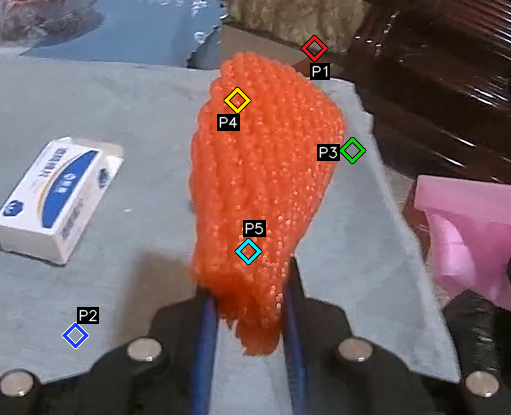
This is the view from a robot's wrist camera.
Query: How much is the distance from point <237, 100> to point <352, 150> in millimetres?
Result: 284 mm
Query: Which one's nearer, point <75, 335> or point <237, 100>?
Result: point <237, 100>
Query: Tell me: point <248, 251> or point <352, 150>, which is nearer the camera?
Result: point <248, 251>
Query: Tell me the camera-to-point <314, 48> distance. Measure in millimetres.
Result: 2182 mm
